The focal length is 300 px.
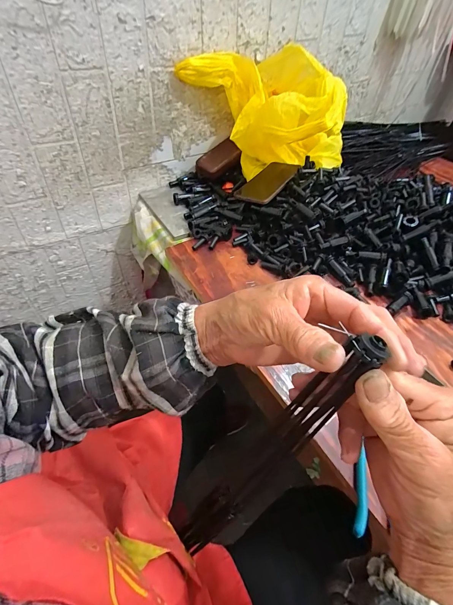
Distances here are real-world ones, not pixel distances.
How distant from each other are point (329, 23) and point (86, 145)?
0.603 metres

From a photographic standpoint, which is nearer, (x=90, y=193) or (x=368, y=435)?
(x=368, y=435)

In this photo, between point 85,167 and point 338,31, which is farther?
point 338,31

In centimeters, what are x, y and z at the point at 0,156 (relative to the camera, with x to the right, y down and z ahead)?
(-39.9, -25.7, 53.0)

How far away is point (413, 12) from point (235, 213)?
683 mm

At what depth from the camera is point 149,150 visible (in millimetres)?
655

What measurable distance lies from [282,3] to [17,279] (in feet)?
2.633

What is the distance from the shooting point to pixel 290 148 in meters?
0.692

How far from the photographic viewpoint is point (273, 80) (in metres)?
0.621

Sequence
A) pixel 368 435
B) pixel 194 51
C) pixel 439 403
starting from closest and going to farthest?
pixel 439 403 < pixel 368 435 < pixel 194 51

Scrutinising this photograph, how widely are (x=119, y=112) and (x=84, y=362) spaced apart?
538 millimetres

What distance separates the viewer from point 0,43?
0.445 m

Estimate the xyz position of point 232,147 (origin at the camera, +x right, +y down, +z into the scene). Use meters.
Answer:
(0.014, -0.353, 0.683)

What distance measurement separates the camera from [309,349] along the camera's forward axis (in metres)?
0.182

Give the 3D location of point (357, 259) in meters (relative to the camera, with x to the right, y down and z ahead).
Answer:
(0.229, -0.075, 0.524)

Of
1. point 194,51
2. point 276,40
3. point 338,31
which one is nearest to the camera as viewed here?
point 194,51

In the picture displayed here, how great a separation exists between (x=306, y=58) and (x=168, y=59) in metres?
0.261

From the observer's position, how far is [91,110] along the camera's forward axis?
55.4cm

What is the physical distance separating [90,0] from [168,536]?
733mm

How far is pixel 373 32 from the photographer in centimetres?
75.0

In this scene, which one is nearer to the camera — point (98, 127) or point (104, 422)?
point (104, 422)

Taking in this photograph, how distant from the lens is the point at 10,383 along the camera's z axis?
0.232 metres

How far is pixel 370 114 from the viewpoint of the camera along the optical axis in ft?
3.136
